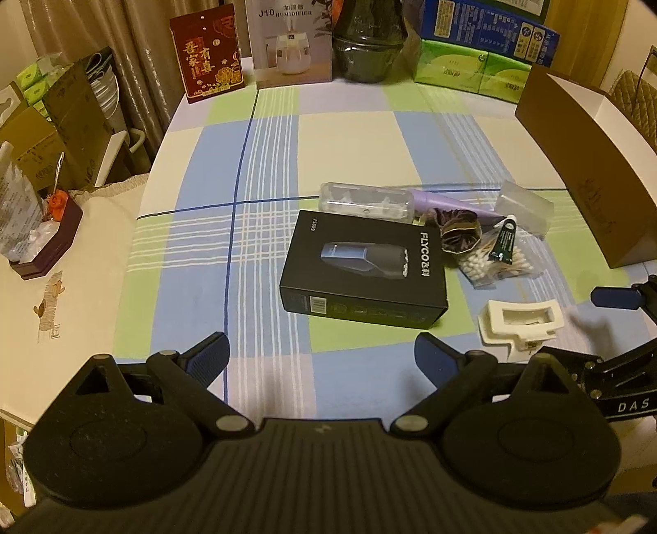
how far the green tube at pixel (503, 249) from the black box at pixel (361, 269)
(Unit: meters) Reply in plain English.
Roughly 0.149 m in a straight line.
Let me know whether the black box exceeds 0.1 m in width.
No.
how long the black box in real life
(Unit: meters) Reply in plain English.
around 0.127 m
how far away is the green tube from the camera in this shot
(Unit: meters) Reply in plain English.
Depth: 0.262 m.
